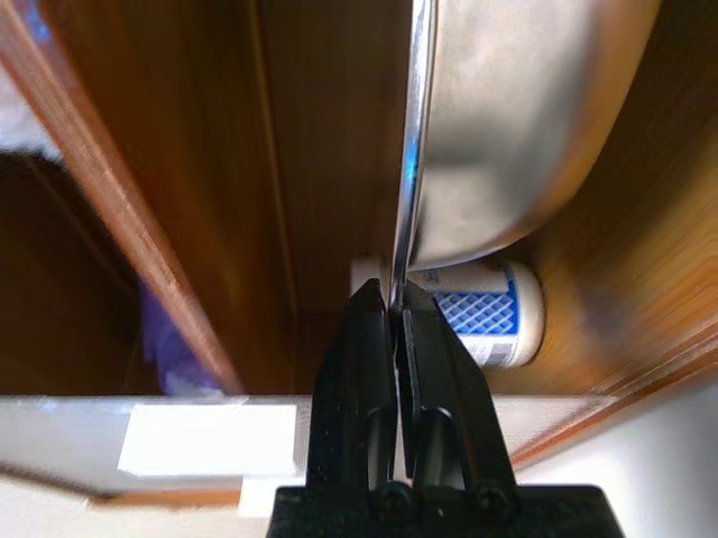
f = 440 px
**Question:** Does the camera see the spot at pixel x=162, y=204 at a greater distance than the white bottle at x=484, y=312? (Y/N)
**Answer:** N

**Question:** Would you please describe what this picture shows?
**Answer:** A black gripper is holding the edge of a thin, shiny metallic object in front of brown wooden panels, with a white cylindrical container with a blue-patterned label lying behind it.

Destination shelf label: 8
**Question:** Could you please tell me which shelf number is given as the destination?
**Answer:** Shelf 8.

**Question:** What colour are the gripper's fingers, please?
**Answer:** Black.

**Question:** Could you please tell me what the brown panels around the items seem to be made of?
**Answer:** The brown panels seem to be made of wood.

